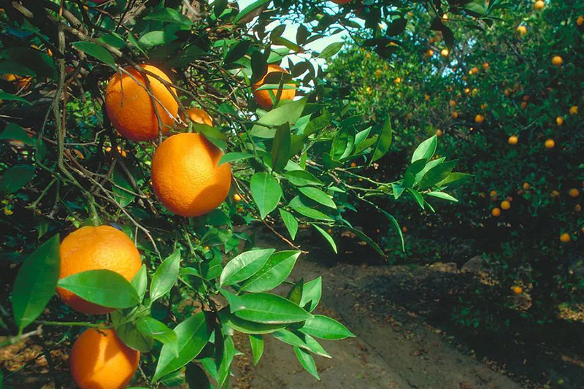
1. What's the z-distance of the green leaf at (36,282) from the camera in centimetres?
47.8 cm
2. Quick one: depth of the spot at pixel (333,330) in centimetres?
71.0 cm
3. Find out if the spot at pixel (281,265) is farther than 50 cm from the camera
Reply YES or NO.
YES
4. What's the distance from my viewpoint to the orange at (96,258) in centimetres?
59.9 cm
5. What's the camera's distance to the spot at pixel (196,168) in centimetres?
65.9 cm
